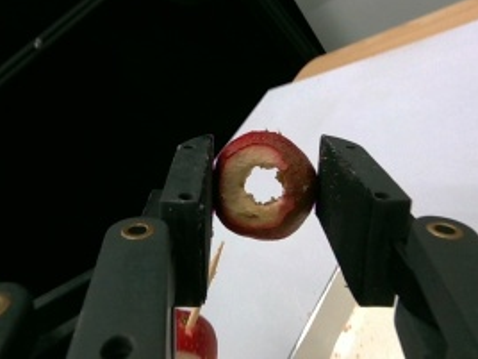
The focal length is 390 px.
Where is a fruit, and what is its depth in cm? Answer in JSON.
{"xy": [266, 220], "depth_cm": 8.5}
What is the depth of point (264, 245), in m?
0.322
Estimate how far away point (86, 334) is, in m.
0.047
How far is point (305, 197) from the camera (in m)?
0.088
